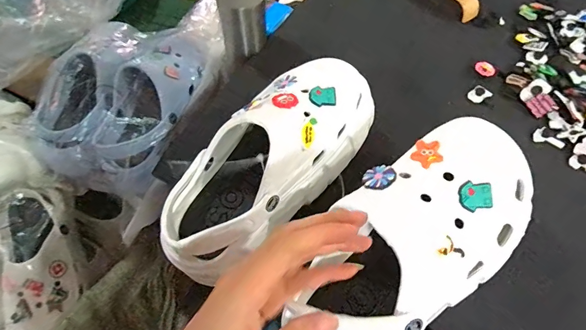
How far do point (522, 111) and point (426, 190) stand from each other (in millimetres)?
236

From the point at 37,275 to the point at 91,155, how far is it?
0.554 feet

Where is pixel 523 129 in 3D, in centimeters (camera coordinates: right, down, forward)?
(26.1, -4.0, 43.5)

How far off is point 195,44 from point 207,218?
1.136ft

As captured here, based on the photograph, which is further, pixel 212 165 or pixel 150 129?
pixel 150 129

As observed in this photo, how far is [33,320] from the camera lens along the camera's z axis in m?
0.490

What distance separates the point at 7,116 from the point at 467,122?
2.111 feet

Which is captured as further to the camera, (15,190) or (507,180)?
(15,190)

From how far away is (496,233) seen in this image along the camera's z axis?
0.956 ft

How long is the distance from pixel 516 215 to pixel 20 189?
23.32 inches

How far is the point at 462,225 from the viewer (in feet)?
0.949

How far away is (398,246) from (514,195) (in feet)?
0.345

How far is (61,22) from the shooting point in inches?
23.97

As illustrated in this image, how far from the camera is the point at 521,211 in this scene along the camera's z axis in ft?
0.979

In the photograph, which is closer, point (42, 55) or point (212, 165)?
point (212, 165)

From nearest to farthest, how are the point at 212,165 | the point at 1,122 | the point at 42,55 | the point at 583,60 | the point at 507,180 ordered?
the point at 507,180, the point at 212,165, the point at 583,60, the point at 1,122, the point at 42,55

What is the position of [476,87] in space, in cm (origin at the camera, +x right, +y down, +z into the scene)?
(22.4, -9.5, 46.9)

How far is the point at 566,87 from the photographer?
44.4 centimetres

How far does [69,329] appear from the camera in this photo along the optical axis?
1.634ft

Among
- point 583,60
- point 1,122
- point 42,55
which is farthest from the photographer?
point 42,55

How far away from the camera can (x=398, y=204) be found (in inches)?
11.37

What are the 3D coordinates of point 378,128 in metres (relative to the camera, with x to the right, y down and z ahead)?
(0.097, -0.042, 0.436)

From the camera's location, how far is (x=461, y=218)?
0.290 m
